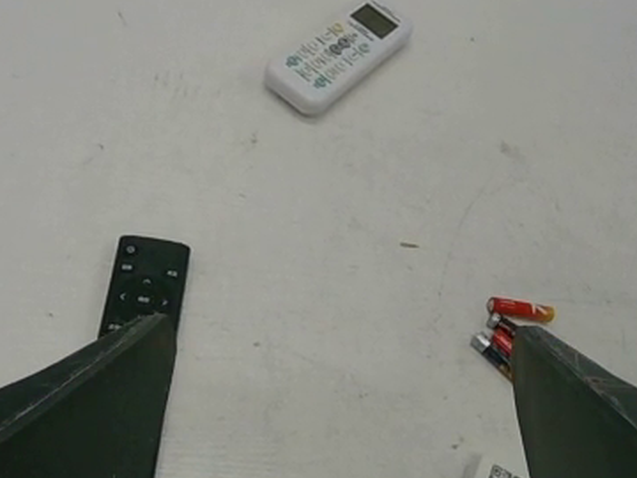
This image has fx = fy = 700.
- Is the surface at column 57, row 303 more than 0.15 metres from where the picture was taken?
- Yep
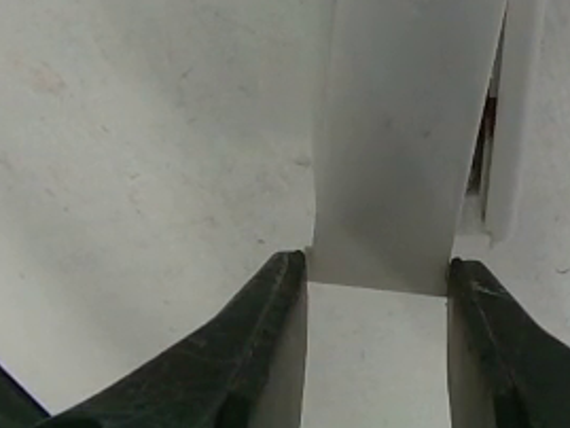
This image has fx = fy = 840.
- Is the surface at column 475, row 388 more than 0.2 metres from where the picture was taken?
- Nope
